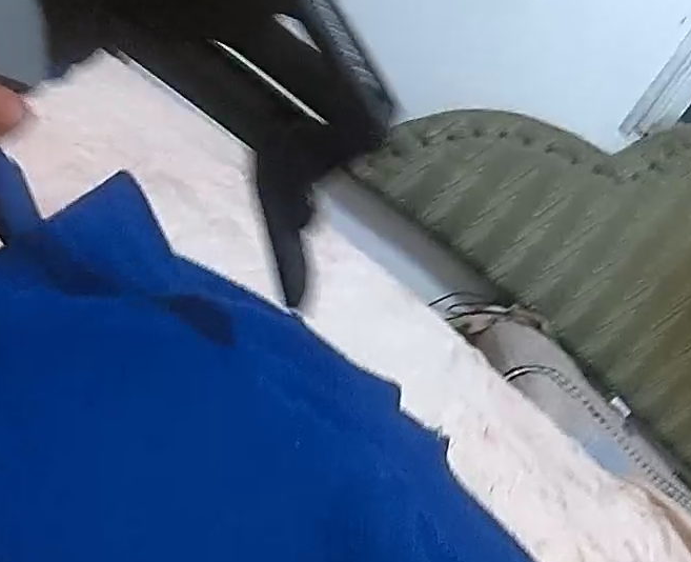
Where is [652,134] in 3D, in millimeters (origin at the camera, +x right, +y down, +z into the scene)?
(567, -282, 1350)

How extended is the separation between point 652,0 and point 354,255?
1.029 meters

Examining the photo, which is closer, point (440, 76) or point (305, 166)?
point (305, 166)

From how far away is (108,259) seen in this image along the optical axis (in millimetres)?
261

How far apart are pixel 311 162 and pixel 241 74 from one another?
3.0 cm

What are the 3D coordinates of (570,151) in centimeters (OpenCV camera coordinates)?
(40.4, -23.8, 135.2)

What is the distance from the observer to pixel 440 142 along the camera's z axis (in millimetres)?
1368

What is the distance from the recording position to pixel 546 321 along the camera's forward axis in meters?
1.407

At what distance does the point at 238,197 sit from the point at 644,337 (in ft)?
3.520

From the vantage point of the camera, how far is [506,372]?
109.3 centimetres

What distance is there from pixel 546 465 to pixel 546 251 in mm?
911

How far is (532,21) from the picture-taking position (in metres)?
1.346

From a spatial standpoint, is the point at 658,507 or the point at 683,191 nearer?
the point at 658,507

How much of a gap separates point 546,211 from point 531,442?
89.9 centimetres

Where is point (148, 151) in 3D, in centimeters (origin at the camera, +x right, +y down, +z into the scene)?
(-12.6, -8.8, 50.1)

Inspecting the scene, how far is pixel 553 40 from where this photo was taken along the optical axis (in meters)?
1.353

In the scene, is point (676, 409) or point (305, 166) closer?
point (305, 166)

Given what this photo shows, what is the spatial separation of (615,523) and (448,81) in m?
0.989

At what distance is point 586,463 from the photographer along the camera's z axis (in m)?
0.625

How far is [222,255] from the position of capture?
420mm

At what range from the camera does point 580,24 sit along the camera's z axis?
4.415 ft

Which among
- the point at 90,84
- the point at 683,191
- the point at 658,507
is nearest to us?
the point at 90,84

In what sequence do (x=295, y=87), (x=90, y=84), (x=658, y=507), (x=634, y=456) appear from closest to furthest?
(x=295, y=87)
(x=90, y=84)
(x=658, y=507)
(x=634, y=456)
